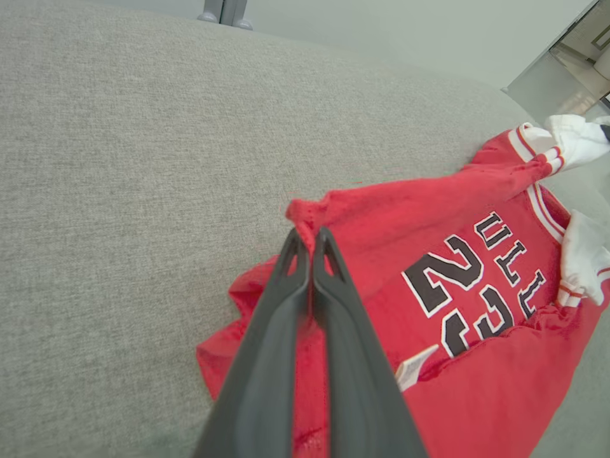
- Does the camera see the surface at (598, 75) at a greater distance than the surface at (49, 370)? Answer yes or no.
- Yes
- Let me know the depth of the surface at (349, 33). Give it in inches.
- About 27.0 inches
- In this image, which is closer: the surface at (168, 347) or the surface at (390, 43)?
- The surface at (168, 347)
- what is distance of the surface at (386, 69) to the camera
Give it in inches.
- About 15.9 inches
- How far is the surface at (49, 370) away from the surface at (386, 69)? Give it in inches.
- About 17.4 inches
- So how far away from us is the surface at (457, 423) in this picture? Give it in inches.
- About 6.9 inches
